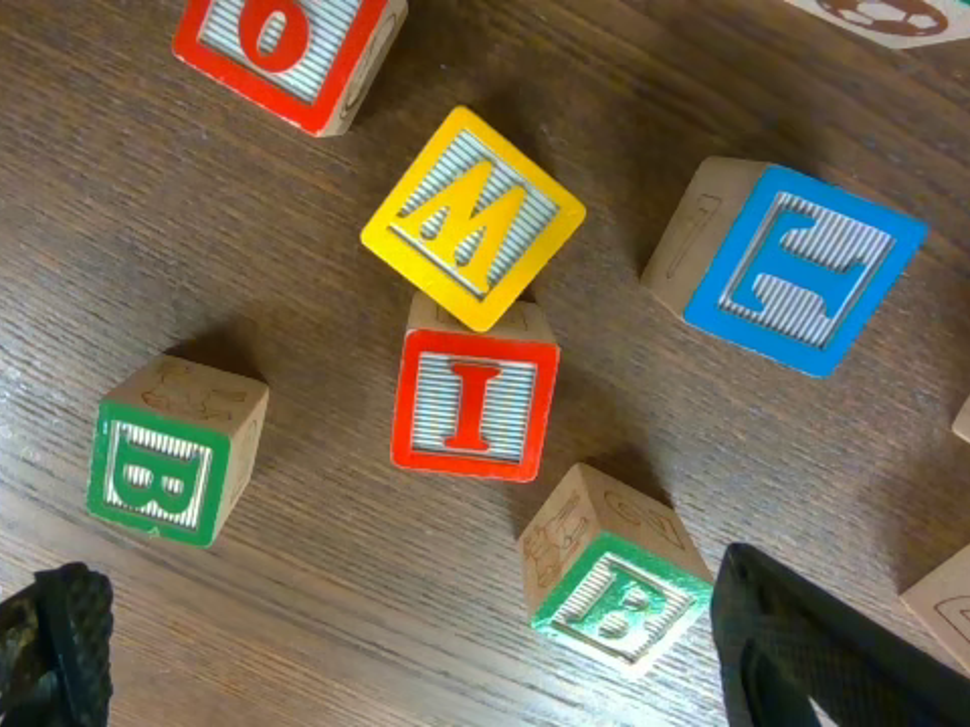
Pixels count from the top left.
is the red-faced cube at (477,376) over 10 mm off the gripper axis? Yes.
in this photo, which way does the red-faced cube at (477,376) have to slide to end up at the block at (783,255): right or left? Right.
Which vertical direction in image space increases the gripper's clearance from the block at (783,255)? Down.
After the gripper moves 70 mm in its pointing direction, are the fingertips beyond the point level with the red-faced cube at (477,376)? Yes.
